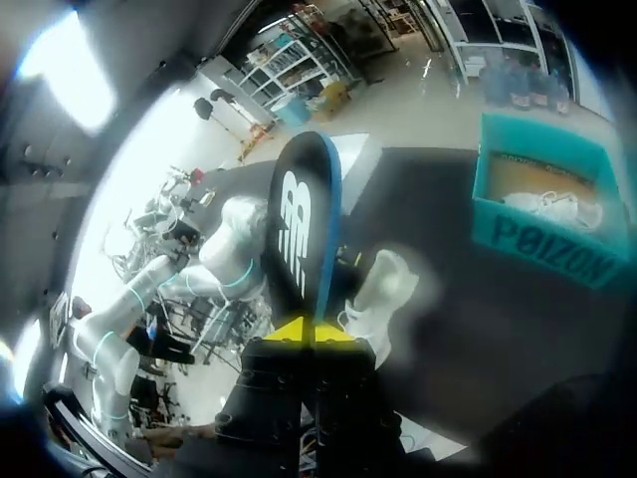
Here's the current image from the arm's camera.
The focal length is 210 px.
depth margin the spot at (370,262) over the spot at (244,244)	8.4 cm
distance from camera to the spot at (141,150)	284.8 cm
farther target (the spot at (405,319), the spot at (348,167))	the spot at (348,167)
